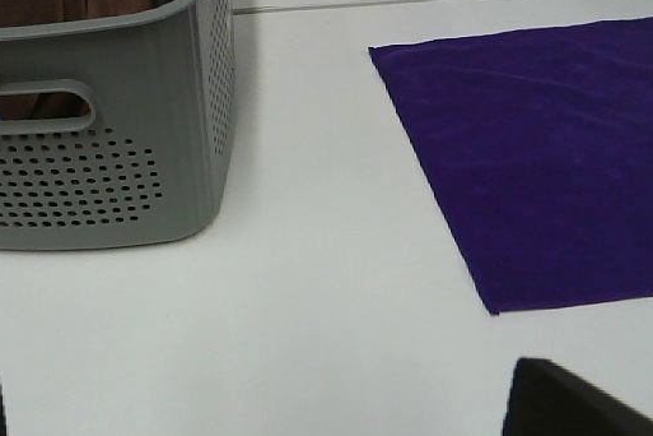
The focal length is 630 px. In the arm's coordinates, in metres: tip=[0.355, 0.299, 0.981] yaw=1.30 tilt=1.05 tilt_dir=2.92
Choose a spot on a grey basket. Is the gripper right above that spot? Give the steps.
Grey basket: pixel (68, 129)
Going straight down, the gripper lands: below the picture
Gap right in the picture ≈ -0.117 m
Gap up in the picture ≈ 0.232 m
Picture right, in the arm's axes = (cos(yaw), sin(yaw)) = (cos(1.30), sin(1.30)) = (0.267, 0.964)
Picture up, in the arm's axes = (-sin(yaw), cos(yaw)) = (-0.964, 0.267)
Move = gap right × picture right + gap up × picture up = -0.117 × (0.267, 0.964) + 0.232 × (-0.964, 0.267) = (-0.255, -0.051) m
Goal = tip + move = (0.355, 0.299) + (-0.255, -0.051) = (0.100, 0.248) m
Length of the move = √((-0.255)² + (-0.051)²) = 0.260 m
Lined up (within 0.02 m)? 0.260 ≥ 0.02, so no
